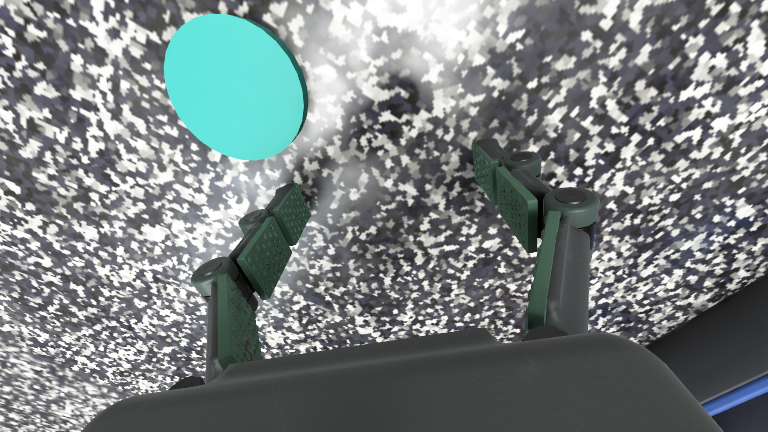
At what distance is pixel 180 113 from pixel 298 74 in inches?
2.60

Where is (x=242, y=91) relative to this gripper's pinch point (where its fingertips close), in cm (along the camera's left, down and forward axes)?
(7.1, -4.7, -2.3)

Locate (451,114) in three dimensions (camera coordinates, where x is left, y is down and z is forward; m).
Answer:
(-0.037, -0.055, 0.161)

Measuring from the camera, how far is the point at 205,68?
0.142 meters

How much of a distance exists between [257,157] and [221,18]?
0.064 m

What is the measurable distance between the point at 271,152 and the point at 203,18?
64 mm

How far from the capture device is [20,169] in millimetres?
181

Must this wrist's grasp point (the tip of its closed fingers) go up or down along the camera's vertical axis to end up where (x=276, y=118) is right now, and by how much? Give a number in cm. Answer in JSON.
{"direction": "up", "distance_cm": 3.6}

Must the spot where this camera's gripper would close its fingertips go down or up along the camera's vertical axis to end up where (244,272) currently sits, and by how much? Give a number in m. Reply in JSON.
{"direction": "down", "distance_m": 0.038}

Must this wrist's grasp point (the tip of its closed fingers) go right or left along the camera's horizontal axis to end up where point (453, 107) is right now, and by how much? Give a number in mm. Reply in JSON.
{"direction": "right", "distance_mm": 36}

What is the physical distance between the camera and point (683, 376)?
222 mm

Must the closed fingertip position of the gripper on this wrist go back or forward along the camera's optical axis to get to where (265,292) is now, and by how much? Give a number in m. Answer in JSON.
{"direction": "back", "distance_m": 0.041}

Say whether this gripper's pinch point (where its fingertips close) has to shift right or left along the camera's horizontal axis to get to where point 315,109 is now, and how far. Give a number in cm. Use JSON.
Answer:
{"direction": "left", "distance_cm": 3.8}

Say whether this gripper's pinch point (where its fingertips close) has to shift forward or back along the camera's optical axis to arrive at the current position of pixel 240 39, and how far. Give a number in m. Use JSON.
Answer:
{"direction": "back", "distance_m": 0.034}

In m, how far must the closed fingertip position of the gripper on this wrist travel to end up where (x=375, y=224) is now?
0.035

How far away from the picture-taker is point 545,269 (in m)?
0.076

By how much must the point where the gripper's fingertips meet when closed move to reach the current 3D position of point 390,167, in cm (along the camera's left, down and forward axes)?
(-0.3, -1.4, 0.7)

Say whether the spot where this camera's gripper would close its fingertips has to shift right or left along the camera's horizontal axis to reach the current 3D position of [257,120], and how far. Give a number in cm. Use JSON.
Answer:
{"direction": "left", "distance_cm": 6.7}

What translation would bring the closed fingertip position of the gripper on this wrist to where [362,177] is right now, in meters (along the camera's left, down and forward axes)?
(0.014, -0.009, 0.010)

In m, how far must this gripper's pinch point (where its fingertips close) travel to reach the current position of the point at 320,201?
0.046
